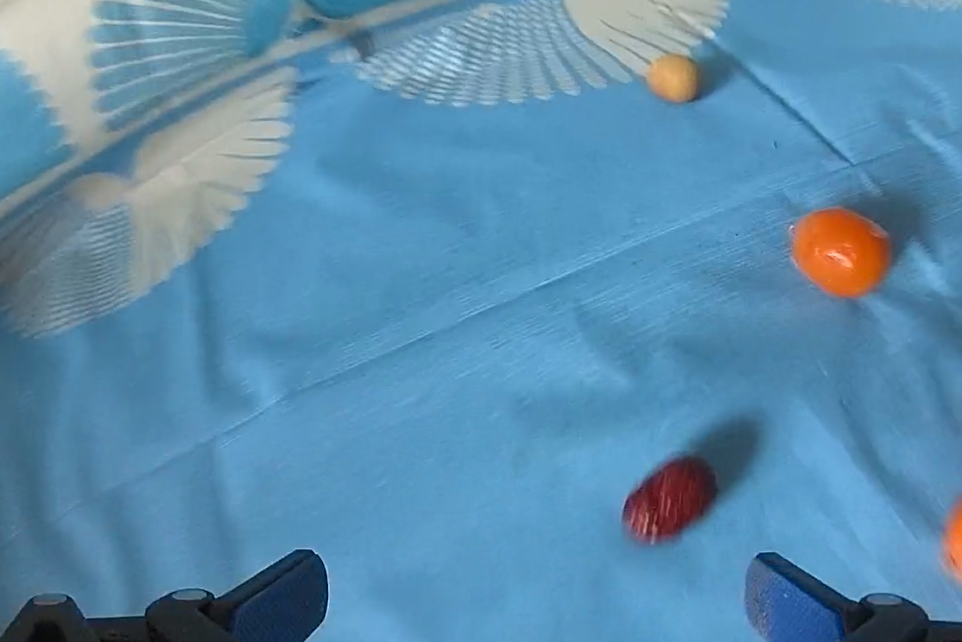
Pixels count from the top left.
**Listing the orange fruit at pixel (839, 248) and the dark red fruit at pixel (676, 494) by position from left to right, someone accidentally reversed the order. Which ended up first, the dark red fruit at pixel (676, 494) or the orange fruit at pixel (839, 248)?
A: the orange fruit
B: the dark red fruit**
A

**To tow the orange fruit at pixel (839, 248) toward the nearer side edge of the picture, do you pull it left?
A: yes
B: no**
B

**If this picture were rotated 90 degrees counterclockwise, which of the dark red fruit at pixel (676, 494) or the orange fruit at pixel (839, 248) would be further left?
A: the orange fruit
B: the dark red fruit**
A

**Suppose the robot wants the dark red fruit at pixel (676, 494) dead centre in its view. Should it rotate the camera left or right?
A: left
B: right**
B

